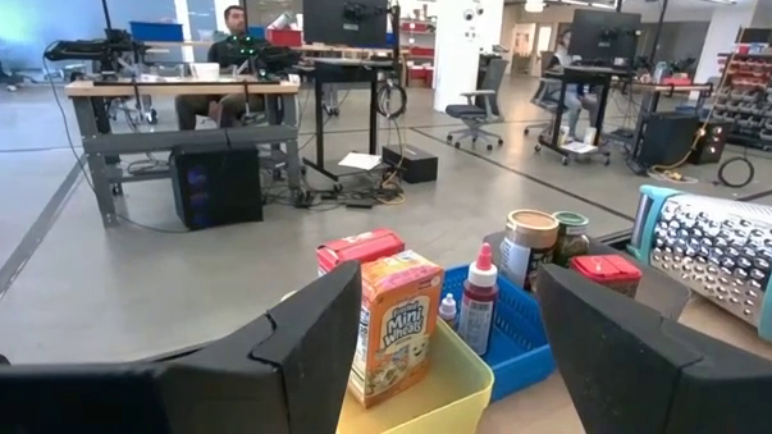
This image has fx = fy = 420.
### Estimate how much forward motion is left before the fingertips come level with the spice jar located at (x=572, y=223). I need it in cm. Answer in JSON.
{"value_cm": 35.9}

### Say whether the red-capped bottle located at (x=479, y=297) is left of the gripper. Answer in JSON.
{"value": false}

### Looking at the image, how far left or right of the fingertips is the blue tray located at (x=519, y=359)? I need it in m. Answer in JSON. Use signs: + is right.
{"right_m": 0.079}

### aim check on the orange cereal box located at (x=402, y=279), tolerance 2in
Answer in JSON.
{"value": false}

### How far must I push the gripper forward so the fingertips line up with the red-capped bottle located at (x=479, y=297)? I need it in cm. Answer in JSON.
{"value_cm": 25.0}

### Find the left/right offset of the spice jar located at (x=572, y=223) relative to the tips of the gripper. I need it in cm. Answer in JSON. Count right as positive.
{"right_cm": 17.8}

